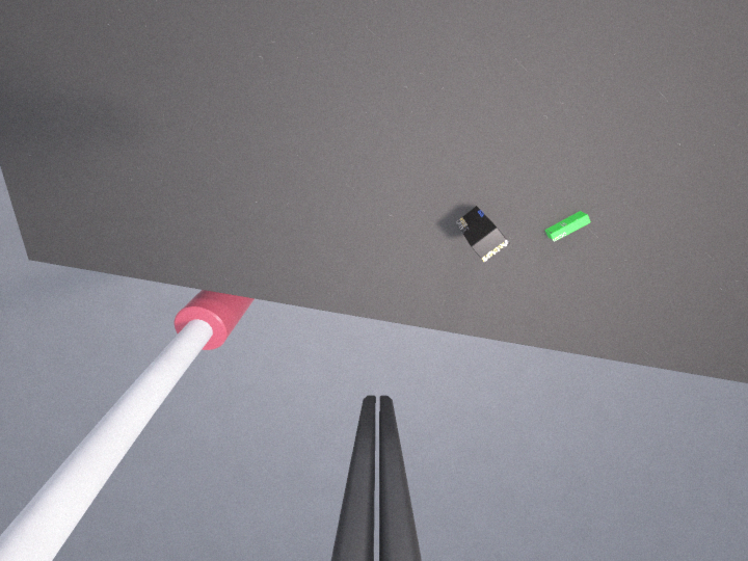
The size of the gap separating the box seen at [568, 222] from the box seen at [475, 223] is 8.7 centimetres.
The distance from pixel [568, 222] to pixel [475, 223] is 14.6 centimetres.
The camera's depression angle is 63°.
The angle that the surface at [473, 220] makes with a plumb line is 0°.
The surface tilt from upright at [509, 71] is 90°.
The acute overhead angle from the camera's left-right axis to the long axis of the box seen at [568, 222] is 34°.
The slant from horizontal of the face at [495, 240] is 0°.
